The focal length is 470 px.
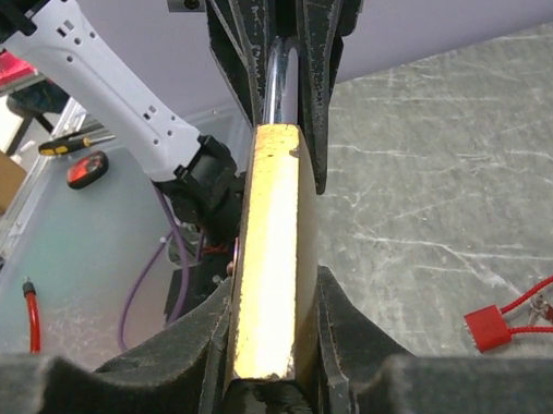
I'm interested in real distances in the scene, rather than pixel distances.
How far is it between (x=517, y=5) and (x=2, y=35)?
2.094ft

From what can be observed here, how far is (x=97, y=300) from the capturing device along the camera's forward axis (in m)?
0.679

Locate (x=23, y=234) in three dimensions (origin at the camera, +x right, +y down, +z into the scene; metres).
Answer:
(-0.455, 0.050, 0.872)

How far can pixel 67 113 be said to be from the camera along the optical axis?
113.0 cm

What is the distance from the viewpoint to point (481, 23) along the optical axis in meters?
0.679

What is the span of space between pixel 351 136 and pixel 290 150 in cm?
56.6

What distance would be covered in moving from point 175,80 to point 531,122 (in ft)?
1.857

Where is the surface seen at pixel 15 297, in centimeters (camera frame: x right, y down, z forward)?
(-41.3, 14.4, 76.5)

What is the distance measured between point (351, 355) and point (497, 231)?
46.2 cm

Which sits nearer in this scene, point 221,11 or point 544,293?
point 221,11

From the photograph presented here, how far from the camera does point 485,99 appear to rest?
0.605 metres

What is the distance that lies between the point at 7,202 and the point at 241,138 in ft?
7.848

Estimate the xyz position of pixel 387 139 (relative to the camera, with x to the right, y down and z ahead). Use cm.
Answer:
(15.1, -9.1, 63.6)

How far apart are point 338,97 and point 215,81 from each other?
22.4cm

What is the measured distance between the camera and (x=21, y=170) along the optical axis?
2.814 m

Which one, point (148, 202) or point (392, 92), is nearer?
point (392, 92)

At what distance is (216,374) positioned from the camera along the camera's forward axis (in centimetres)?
9.1

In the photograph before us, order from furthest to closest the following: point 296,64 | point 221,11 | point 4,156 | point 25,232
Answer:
1. point 4,156
2. point 25,232
3. point 221,11
4. point 296,64

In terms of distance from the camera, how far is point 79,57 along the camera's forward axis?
0.437 metres

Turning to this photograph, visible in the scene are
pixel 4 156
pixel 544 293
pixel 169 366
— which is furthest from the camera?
pixel 4 156

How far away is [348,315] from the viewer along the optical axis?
9.8 cm

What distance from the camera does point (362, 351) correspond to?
79 millimetres

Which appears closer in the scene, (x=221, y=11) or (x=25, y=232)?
(x=221, y=11)
